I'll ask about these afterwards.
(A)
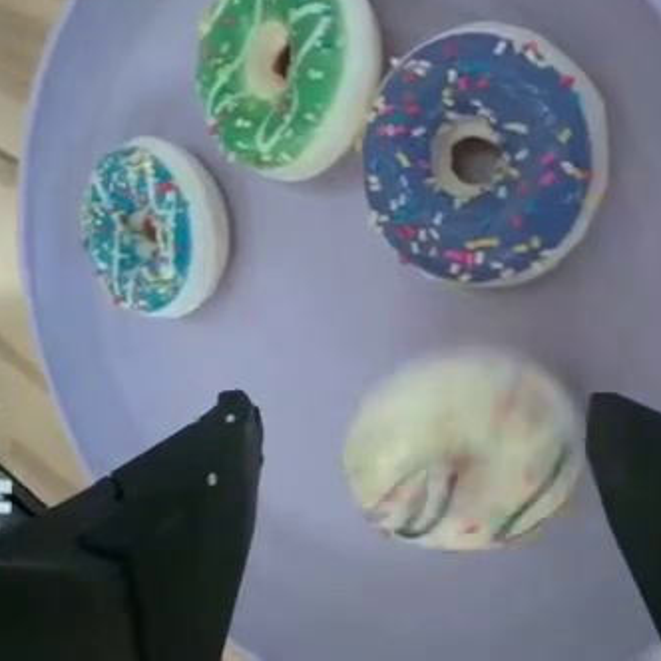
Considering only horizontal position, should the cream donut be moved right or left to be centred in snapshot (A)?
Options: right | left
left
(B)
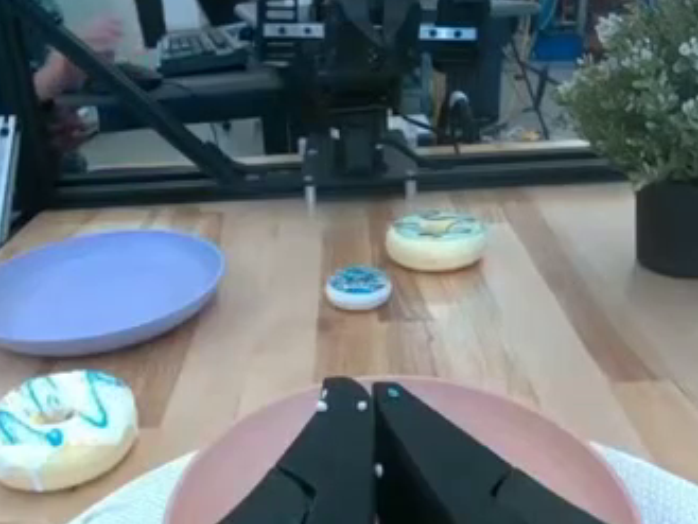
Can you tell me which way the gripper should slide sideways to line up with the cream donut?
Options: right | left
left
